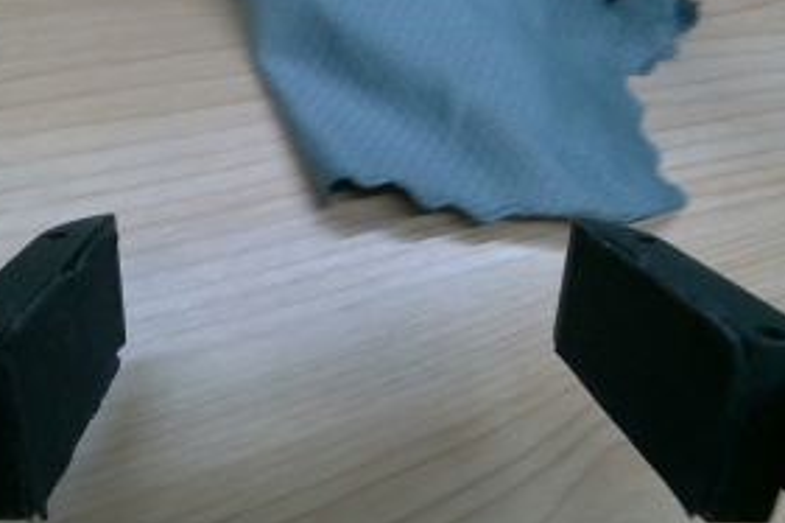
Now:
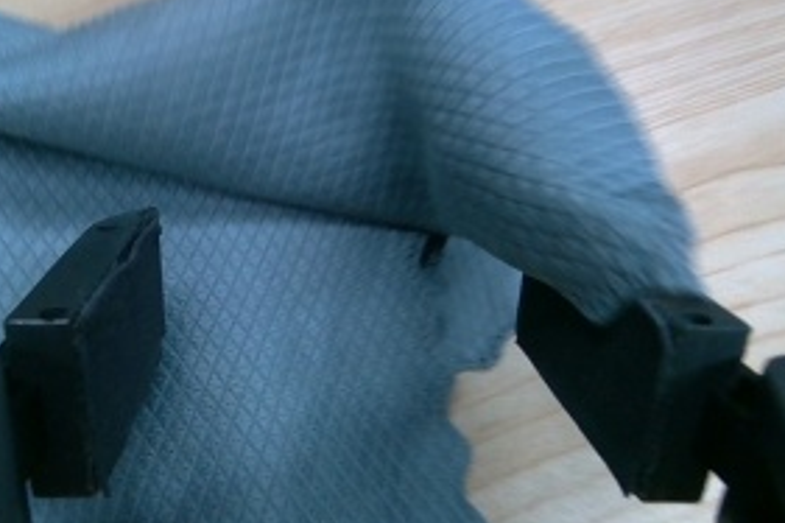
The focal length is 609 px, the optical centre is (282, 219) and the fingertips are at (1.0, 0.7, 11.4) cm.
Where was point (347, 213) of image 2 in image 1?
out of view
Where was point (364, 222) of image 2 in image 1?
out of view
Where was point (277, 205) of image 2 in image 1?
out of view
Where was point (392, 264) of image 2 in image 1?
[580, 0]
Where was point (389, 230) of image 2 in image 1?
out of view
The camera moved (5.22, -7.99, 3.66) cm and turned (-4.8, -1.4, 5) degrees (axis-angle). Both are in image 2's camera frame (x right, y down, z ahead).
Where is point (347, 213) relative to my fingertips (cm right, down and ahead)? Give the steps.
Same point in image 1: out of view, so can't triangulate
Estimated depth ≈ 10.2 cm
Right of the camera = (x - centre x) * depth / focal length = (347 - 282) * 10.2 / 609 = 1.1 cm
Down from the camera = (y - centre y) * depth / focal length = (213 - 219) * 10.2 / 609 = -0.1 cm
From the fingertips = (right, down, depth) - fingertips = (1.1, -0.1, 10.2) - (1.0, 0.7, 11.4) = (0.1, -0.8, -1.2) cm
Would closing now pinch that exact spot? maybe
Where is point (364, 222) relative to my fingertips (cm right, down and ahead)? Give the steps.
Same point in image 1: out of view, so can't triangulate
Estimated depth ≈ 10.5 cm
Right of the camera = (x - centre x) * depth / focal length = (364 - 282) * 10.5 / 609 = 1.4 cm
Down from the camera = (y - centre y) * depth / focal length = (222 - 219) * 10.5 / 609 = 0.1 cm
From the fingertips = (right, down, depth) - fingertips = (1.4, 0.1, 10.5) - (1.0, 0.7, 11.4) = (0.4, -0.6, -0.9) cm
Would closing now pinch that exact spot? yes
